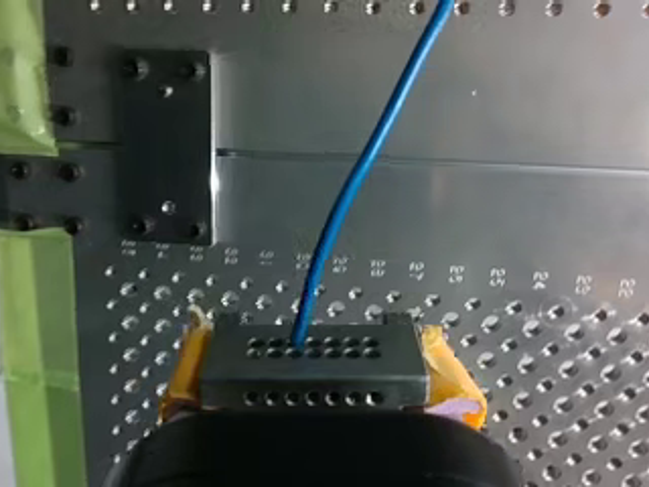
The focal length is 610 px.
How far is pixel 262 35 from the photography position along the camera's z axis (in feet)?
0.99

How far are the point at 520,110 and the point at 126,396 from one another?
26.9 cm

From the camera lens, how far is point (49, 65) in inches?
12.64

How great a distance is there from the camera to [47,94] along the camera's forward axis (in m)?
0.33

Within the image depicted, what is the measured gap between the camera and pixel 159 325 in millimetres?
347

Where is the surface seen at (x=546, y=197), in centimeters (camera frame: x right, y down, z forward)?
(10.6, -2.2, 29.8)

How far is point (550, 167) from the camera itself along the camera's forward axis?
0.967 feet

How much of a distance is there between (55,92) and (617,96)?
0.28 meters

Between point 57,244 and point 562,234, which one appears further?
point 57,244

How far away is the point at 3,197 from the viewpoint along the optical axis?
13.64 inches

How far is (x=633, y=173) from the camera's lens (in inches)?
11.40

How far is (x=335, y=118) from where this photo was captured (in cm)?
30.5

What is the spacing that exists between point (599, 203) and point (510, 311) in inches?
2.62

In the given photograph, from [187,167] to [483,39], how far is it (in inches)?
6.19

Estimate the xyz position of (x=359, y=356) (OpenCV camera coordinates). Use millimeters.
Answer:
(6, 20, 106)

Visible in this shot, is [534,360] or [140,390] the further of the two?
[140,390]

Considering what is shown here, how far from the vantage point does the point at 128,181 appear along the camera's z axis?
0.33 meters

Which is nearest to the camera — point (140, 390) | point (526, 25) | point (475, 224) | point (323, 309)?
point (526, 25)

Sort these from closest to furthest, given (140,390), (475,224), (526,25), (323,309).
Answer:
(526,25), (475,224), (323,309), (140,390)

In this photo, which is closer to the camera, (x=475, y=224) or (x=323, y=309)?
(x=475, y=224)

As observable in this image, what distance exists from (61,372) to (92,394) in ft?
0.07

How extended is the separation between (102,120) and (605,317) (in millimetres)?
277

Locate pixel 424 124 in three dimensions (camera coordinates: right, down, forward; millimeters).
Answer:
(48, -57, 299)
